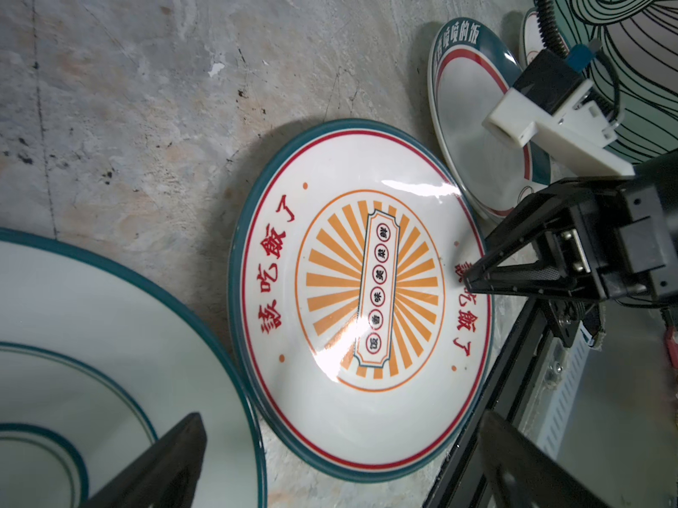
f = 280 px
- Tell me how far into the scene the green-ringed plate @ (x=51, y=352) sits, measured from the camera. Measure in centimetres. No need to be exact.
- about 10 cm
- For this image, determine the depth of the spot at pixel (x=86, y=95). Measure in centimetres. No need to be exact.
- about 13 cm
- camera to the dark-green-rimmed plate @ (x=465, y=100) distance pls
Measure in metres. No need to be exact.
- about 0.29 m
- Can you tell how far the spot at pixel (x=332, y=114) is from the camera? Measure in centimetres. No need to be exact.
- about 20 cm
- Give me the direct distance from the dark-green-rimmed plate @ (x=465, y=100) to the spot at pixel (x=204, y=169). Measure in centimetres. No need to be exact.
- about 26 cm
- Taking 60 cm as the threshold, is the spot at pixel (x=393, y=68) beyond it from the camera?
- no
